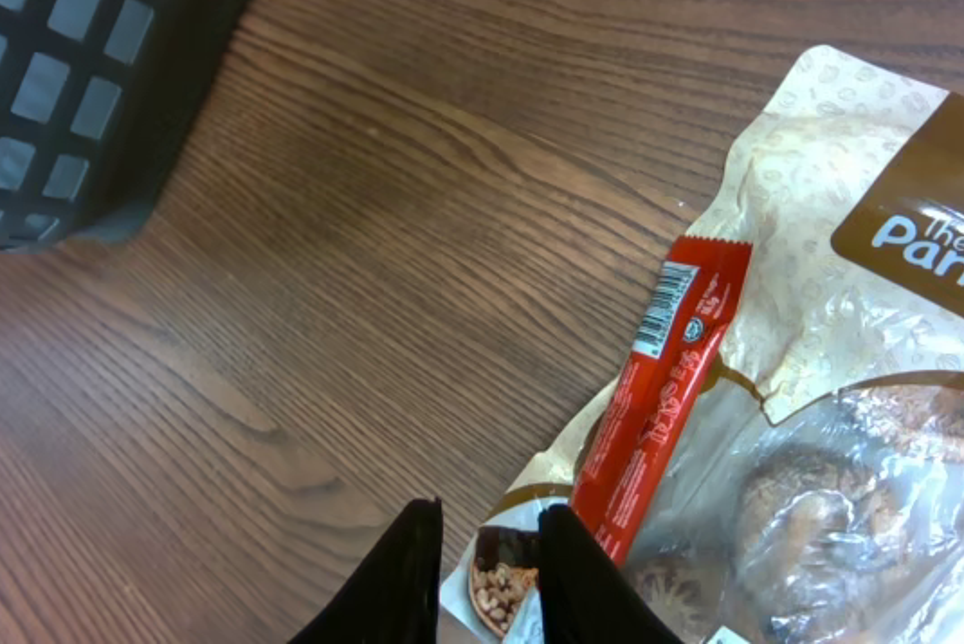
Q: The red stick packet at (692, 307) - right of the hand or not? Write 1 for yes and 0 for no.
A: 1
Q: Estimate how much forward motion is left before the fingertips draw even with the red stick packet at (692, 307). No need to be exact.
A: 0.09 meters
